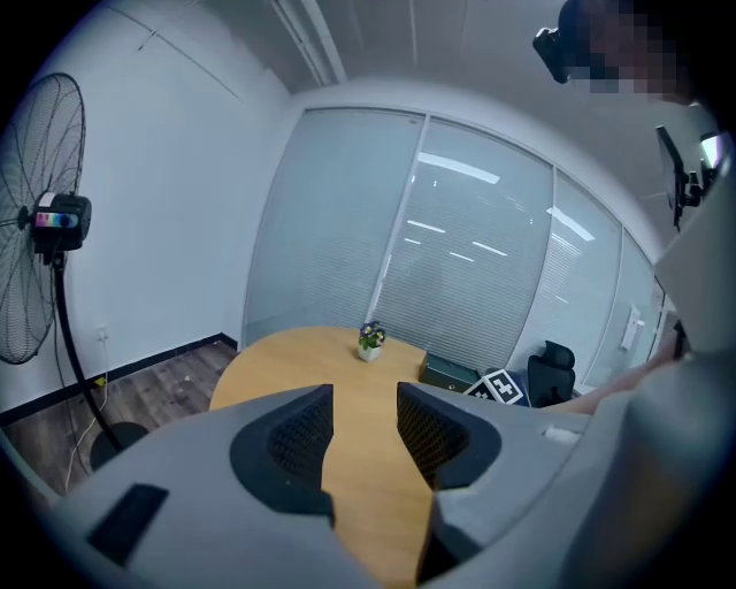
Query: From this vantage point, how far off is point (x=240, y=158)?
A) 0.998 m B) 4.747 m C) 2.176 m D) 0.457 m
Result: A
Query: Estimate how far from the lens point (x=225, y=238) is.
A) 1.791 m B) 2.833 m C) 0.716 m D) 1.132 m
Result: D
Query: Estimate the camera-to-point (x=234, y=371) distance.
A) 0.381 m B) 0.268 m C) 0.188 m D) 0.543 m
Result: A
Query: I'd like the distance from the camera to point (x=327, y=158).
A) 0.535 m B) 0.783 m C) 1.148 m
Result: C
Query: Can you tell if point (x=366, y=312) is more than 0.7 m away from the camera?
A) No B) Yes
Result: B
